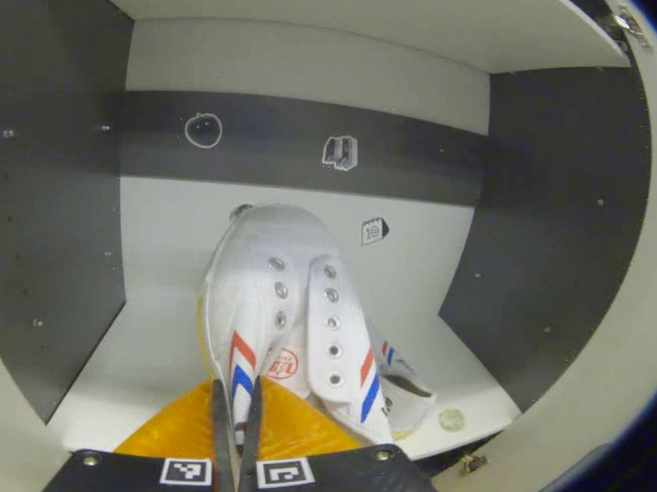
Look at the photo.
- farther one between the surface at (x=431, y=217) and the surface at (x=404, y=65): the surface at (x=431, y=217)
- true distance the surface at (x=431, y=217) to the surface at (x=498, y=168): 121 mm
- nearer to lens (the surface at (x=423, y=230) / the surface at (x=168, y=275)): the surface at (x=168, y=275)
- viewer distance to the surface at (x=250, y=116): 306 mm
